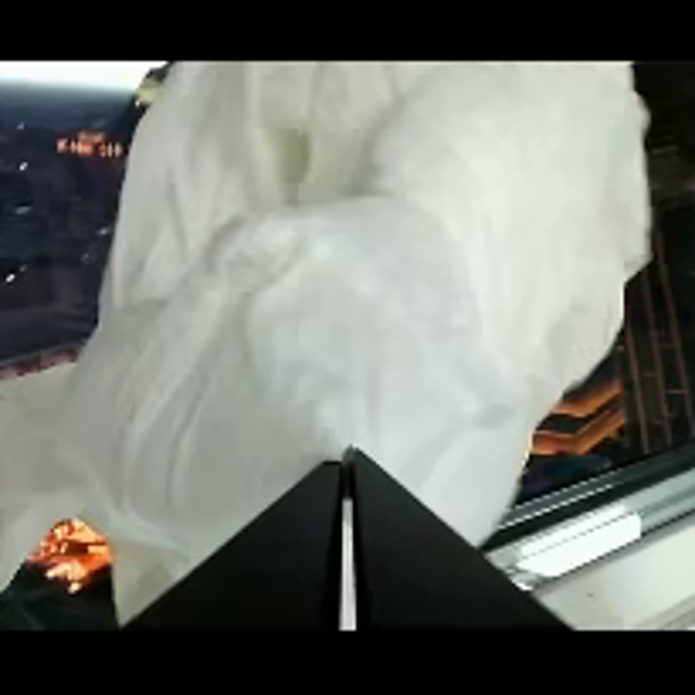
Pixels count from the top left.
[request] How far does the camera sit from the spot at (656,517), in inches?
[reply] 26.6 inches, roughly.
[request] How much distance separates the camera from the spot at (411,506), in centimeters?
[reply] The spot at (411,506) sits about 14.5 centimeters away.
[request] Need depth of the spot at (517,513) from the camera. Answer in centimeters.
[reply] It's 58.5 centimeters away.
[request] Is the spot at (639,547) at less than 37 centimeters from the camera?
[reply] no
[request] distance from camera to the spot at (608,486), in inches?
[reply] 25.4 inches.
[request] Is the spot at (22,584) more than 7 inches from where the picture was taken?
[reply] yes
